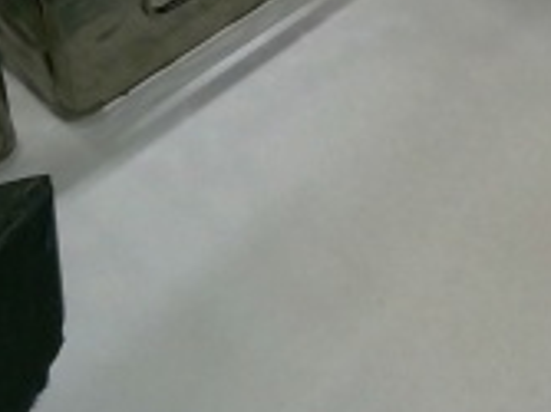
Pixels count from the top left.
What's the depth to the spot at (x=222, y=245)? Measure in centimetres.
Depth: 23.4 centimetres.
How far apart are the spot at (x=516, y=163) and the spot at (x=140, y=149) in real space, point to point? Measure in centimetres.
That's roughly 13.9 centimetres.
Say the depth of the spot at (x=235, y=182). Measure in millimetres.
About 248 millimetres from the camera.
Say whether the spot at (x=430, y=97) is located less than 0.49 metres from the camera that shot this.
Yes
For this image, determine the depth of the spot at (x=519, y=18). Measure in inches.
12.5 inches from the camera.
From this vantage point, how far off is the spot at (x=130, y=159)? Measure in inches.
Roughly 9.7 inches from the viewpoint.
